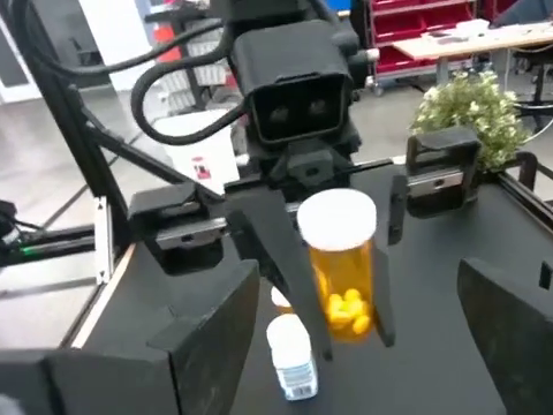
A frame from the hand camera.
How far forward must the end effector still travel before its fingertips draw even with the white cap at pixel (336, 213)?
around 21mm
